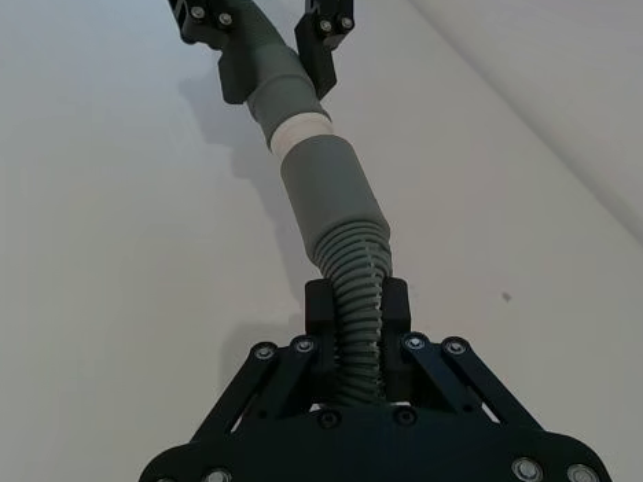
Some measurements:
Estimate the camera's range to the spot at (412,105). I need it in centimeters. Looks like 48.0 cm.
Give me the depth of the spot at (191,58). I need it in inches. 16.5 in, roughly.
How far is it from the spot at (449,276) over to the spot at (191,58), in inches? 10.1 in
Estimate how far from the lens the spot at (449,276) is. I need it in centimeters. I'd say 37.0 cm.
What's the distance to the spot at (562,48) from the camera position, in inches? 19.9 in.
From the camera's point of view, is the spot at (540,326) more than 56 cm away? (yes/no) no
